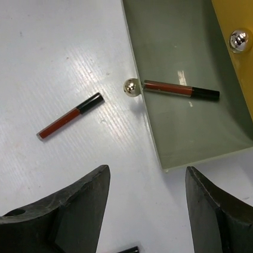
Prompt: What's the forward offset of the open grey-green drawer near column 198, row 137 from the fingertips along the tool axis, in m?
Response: 0.131

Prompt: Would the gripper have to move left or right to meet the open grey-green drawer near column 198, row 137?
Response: right

